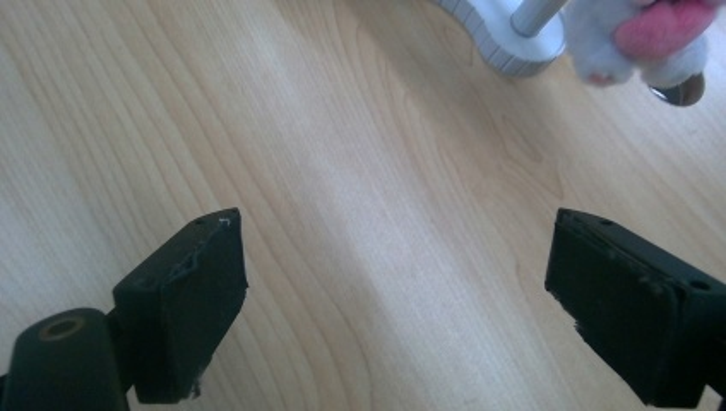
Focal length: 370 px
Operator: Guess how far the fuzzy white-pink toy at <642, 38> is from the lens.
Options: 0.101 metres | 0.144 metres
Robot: 0.144 metres
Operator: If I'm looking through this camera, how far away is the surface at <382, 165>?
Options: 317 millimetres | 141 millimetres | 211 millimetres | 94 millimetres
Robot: 211 millimetres
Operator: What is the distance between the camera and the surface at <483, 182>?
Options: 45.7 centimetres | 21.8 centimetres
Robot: 21.8 centimetres
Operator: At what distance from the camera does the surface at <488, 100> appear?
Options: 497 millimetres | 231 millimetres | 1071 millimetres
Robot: 231 millimetres
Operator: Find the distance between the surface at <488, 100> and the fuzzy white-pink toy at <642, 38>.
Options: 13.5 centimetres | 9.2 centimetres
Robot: 9.2 centimetres
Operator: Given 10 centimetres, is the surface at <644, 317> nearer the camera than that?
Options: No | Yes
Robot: Yes
